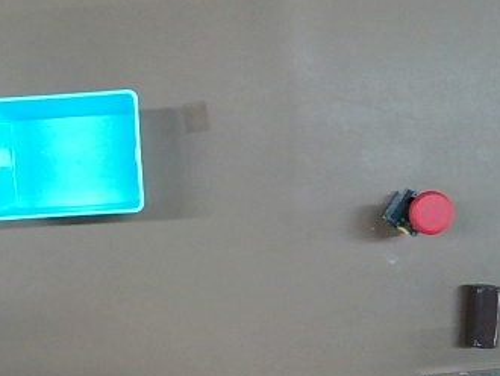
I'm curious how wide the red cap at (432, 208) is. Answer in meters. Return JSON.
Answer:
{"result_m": 0.039}
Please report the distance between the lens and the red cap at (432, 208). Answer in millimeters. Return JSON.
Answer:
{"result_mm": 512}
